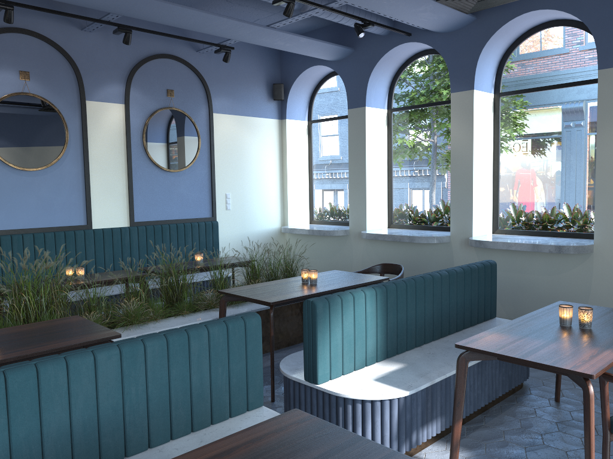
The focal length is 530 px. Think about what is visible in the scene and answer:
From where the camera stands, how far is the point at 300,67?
8.02 metres

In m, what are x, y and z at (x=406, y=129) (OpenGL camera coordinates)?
(1.38, 1.38, -7.30)

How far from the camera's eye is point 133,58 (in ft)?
21.9

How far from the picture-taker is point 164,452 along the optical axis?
2.35 meters

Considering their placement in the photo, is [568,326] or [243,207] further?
[243,207]

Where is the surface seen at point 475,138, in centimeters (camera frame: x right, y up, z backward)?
(193, 105, -609)

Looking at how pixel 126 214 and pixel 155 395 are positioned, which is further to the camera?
pixel 126 214

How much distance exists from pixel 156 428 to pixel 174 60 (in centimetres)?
573

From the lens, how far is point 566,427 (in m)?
3.50

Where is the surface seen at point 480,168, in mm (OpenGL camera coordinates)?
(2032, 710, -6203)

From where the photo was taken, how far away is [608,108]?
5042 millimetres

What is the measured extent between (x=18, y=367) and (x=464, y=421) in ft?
9.08

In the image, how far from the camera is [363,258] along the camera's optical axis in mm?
7368

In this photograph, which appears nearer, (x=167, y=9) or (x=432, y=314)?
(x=432, y=314)

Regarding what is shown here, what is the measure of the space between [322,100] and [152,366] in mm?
6674

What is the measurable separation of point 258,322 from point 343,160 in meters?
5.69

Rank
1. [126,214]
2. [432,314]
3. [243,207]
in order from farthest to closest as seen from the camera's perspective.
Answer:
[243,207] > [126,214] > [432,314]

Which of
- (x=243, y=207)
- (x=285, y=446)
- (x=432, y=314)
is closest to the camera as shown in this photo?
(x=285, y=446)

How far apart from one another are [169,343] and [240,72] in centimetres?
611

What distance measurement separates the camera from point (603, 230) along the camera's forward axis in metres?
5.14

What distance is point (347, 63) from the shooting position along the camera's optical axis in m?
7.34

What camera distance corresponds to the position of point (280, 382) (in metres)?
4.39

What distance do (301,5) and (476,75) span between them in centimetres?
212
